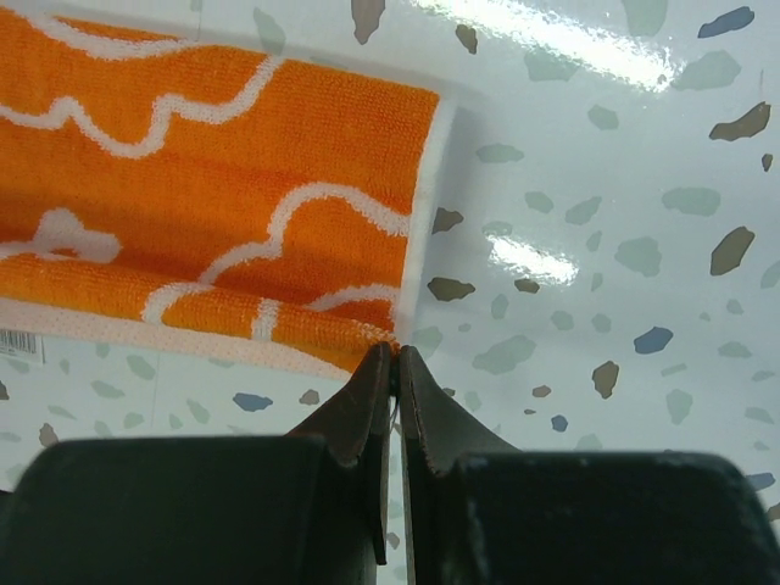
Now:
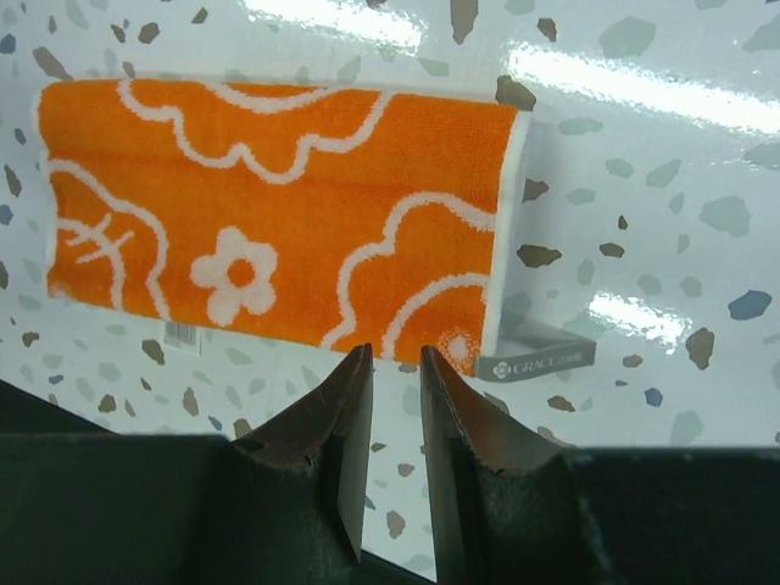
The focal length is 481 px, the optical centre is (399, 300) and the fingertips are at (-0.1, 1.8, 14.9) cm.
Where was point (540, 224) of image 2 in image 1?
[453, 257]
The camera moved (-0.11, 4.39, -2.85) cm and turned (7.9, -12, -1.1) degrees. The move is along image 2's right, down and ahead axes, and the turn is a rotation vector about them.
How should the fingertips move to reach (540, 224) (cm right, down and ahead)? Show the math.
Same point in image 1: (453, 257)
Lens distortion: small
Corrected for the turn = (453, 257) rotated by (-7.9, 12, 1.1) degrees = (559, 325)
Disparity in y = 325 - 224 = 101 px
Pixels from centre = 325 - 300 = 25 px
Depth = (focal length * move down - pixels from centre * move ahead) / disparity = (481 * 4.39 - 25 * (-2.85)) / 101 = (2111.59 - (-71.25)) / 101 = 2182.84 / 101 = 21.6 cm
Right of the camera = (x - centre x) * depth / focal length = (540 - 399) * 21.6 / 481 = 6.3 cm
Down from the camera = (y - centre y) * depth / focal length = (224 - 300) * 21.6 / 481 = -3.4 cm
From the fingertips = (right, down, depth) - fingertips = (6.3, -3.4, 21.6) - (-0.1, 1.8, 14.9) = (6.4, -5.2, 6.7) cm
Between the fingers? no
